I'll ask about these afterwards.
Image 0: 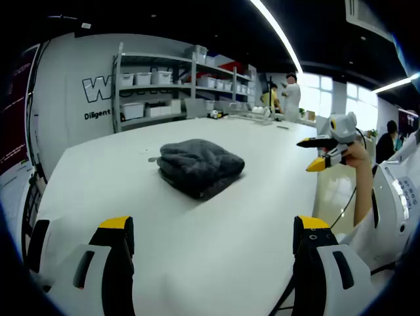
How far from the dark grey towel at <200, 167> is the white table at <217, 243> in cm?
15.1 cm
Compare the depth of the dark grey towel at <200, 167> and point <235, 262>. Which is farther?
the dark grey towel at <200, 167>
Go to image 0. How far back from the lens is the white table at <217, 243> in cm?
18.3 cm
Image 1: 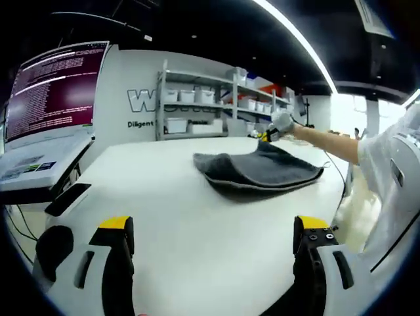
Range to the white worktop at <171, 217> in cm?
20.4 cm
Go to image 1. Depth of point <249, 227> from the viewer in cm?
18.5 cm
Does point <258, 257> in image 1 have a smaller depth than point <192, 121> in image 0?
yes
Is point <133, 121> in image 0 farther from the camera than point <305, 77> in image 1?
no
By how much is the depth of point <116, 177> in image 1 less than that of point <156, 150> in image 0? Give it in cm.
21.1 cm
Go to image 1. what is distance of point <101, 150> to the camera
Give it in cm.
198.4 cm
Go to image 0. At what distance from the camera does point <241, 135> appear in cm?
81.3 cm
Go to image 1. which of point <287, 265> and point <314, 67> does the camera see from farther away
point <314, 67>
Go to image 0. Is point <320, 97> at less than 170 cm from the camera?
no
